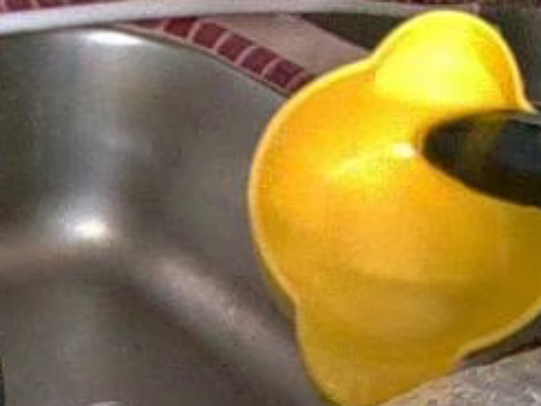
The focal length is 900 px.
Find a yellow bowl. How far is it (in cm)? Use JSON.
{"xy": [383, 234], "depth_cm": 32.3}
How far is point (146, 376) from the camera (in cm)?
46.5
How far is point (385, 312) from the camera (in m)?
0.32
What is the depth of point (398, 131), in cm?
32.5
